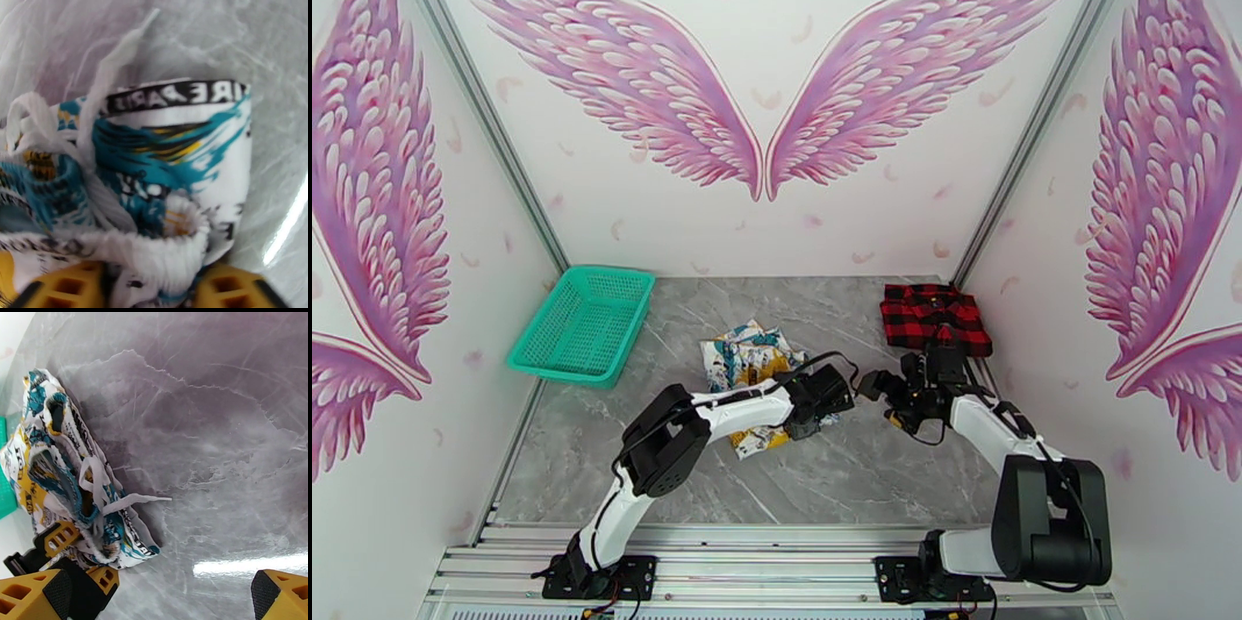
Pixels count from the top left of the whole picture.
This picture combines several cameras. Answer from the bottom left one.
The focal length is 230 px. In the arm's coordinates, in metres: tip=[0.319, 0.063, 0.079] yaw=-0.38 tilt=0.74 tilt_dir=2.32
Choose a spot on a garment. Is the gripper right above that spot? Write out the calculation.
Garment: at (48, 471)
Where the gripper would land: (230, 532)
Error right in the picture ≈ -0.161 m
Error up in the picture ≈ 0.033 m
Picture right, in the arm's axes = (cos(yaw), sin(yaw)) = (cos(-0.38), sin(-0.38)) = (0.929, -0.371)
Picture up, in the arm's axes = (-sin(yaw), cos(yaw)) = (0.371, 0.929)
Move = error right × picture right + error up × picture up = -0.161 × (0.929, -0.371) + 0.033 × (0.371, 0.929) = (-0.137, 0.090) m
Goal = tip + move = (0.319, 0.063) + (-0.137, 0.090) = (0.182, 0.153) m
Length of the move = √((-0.137)² + 0.090²) = 0.164 m
Lined up (within 0.02 m)? 0.164 ≥ 0.02, so no
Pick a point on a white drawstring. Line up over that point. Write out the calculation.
White drawstring: at (143, 498)
Where the gripper would land: (230, 532)
Error right in the picture ≈ -0.076 m
Error up in the picture ≈ 0.012 m
Picture right, in the arm's axes = (cos(yaw), sin(yaw)) = (cos(-0.38), sin(-0.38)) = (0.929, -0.371)
Picture up, in the arm's axes = (-sin(yaw), cos(yaw)) = (0.371, 0.929)
Move = error right × picture right + error up × picture up = -0.076 × (0.929, -0.371) + 0.012 × (0.371, 0.929) = (-0.066, 0.039) m
Goal = tip + move = (0.319, 0.063) + (-0.066, 0.039) = (0.253, 0.102) m
Length of the move = √((-0.066)² + 0.039²) = 0.077 m
Lined up before the move (within 0.02 m)? 0.077 ≥ 0.02, so no
